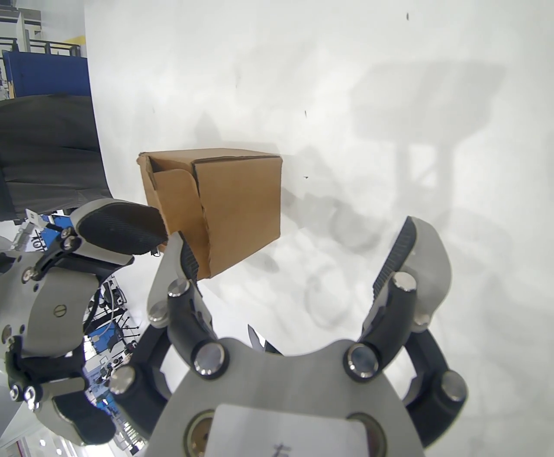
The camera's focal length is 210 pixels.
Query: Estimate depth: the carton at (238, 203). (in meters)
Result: 0.140 m.
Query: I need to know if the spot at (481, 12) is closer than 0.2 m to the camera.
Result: Yes.
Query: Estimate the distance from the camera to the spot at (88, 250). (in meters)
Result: 0.124 m.
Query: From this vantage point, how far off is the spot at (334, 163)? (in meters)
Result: 0.149 m.
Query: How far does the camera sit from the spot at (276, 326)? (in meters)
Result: 0.250 m.
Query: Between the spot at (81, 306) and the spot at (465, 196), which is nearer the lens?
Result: The spot at (465, 196).
